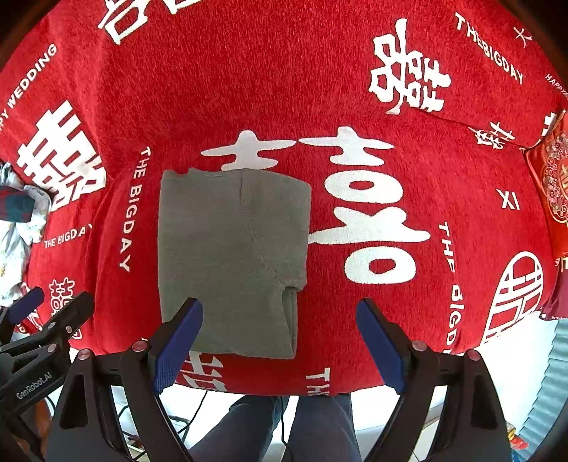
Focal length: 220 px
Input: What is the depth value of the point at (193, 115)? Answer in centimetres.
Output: 33.3 centimetres
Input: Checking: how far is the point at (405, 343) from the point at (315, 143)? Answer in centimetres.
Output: 37.7 centimetres
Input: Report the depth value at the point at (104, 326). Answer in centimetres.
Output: 34.4 centimetres
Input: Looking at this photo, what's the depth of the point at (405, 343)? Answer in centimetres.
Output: 7.3 centimetres
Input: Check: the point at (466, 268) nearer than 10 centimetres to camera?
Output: No
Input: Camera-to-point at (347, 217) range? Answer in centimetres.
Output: 33.0 centimetres
